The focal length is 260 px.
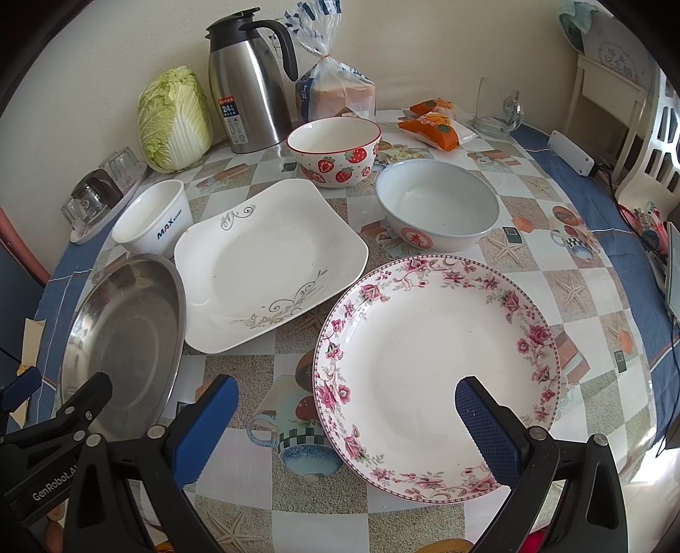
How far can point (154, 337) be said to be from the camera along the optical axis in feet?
0.711

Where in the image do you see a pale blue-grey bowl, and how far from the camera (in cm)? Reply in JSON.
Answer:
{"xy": [438, 211], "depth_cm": 24.4}

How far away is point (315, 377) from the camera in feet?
0.515

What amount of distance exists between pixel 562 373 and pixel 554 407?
2.34 inches

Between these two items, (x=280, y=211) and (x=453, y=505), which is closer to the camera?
(x=453, y=505)

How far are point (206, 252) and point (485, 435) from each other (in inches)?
11.11

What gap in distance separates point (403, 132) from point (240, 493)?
529 mm

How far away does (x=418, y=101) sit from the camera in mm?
435

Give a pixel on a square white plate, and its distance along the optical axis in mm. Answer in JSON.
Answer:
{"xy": [264, 264], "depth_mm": 241}

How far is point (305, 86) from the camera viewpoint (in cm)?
30.8

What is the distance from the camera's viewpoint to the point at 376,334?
0.194 m

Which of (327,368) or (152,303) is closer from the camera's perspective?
(327,368)

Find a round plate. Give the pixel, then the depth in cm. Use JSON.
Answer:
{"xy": [434, 362], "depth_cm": 18.0}

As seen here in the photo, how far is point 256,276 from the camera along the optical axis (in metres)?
0.234

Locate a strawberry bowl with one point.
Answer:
[334, 151]

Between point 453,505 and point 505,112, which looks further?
point 505,112

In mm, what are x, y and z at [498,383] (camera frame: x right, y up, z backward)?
(115, -63, -164)

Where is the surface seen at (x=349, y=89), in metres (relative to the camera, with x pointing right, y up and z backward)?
(0.007, 0.319, -0.303)

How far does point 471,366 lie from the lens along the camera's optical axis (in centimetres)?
17.5

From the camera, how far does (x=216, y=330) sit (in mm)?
193

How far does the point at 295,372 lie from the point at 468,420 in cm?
13.5

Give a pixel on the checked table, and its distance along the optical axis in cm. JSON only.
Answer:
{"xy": [553, 272], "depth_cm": 21.3}
